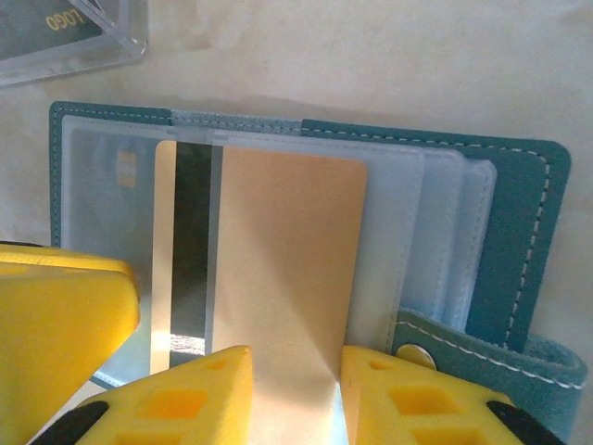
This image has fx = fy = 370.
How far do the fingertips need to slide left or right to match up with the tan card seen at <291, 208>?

The left-right offset of the tan card seen at <291, 208> with respect to the end effector is 0.2 centimetres left.

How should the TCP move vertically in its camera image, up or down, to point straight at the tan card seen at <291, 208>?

Going by the hand-eye camera, the hand must shift toward the tan card seen at <291, 208> up.

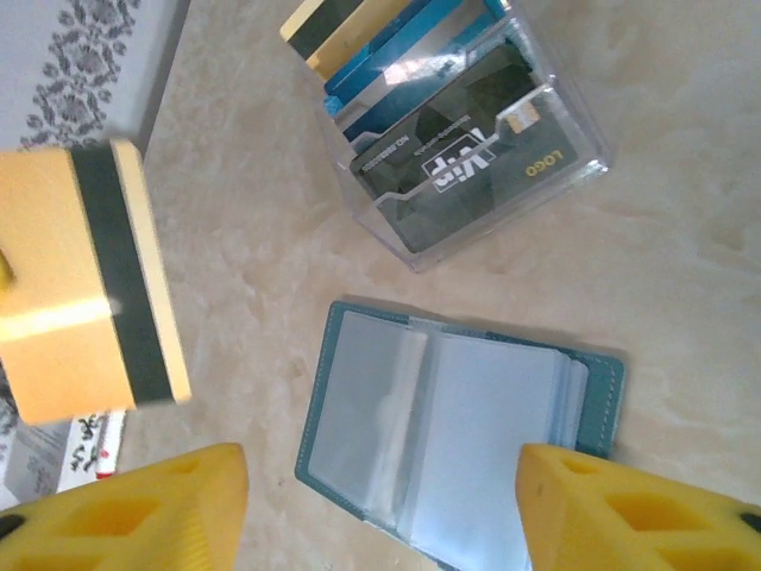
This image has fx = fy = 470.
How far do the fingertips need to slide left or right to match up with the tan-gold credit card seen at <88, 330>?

The left-right offset of the tan-gold credit card seen at <88, 330> with respect to the end effector is 9.3 centimetres left.

